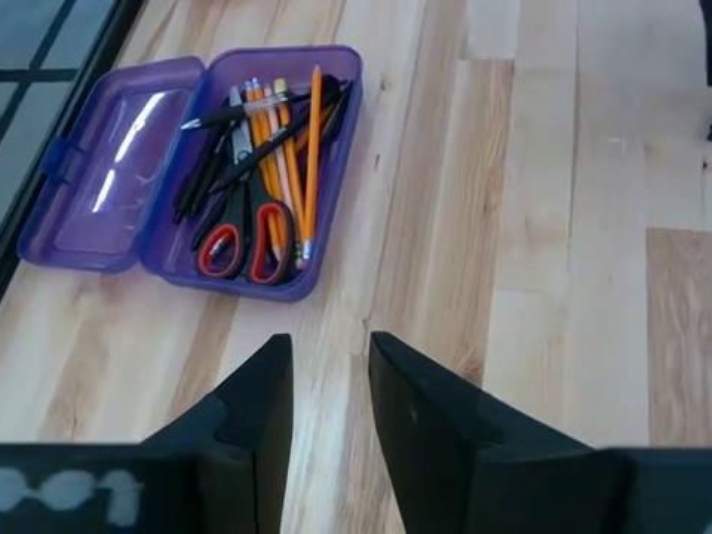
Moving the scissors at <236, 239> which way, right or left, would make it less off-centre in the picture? Right
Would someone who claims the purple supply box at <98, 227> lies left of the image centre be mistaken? No
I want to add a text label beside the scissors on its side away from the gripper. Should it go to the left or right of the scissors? Left
